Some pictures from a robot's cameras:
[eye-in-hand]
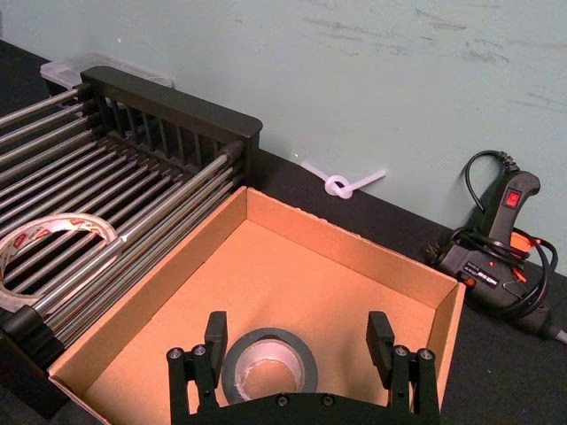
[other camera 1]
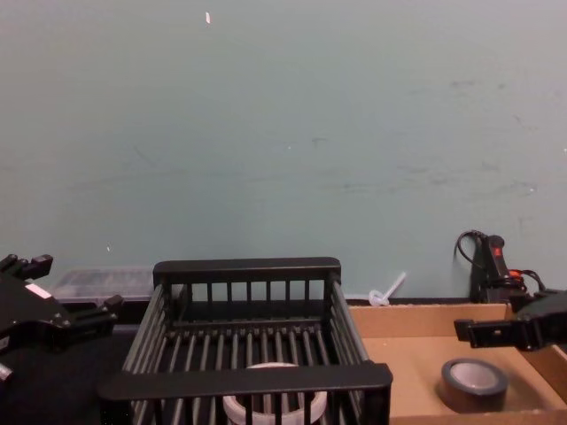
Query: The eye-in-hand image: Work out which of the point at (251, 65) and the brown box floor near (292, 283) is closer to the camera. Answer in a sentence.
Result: Of the point at (251, 65) and the brown box floor near (292, 283), nearest the camera position is the brown box floor near (292, 283).
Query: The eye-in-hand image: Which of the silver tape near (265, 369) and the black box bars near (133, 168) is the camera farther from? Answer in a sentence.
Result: Comparing how far the silver tape near (265, 369) and the black box bars near (133, 168) are from the camera, the farther is the black box bars.
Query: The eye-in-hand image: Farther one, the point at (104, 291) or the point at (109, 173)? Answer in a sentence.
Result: Of the point at (104, 291) and the point at (109, 173), the more remote from the camera is the point at (109, 173).
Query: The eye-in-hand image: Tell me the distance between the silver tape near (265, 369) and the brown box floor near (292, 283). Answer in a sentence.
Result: In the real scene, the silver tape near (265, 369) and the brown box floor near (292, 283) are separated by 7.7 centimeters, point to point.
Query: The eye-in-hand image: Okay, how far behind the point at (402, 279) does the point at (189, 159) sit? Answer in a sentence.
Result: Relative to the point at (402, 279), the point at (189, 159) is further back by 7.8 centimeters.
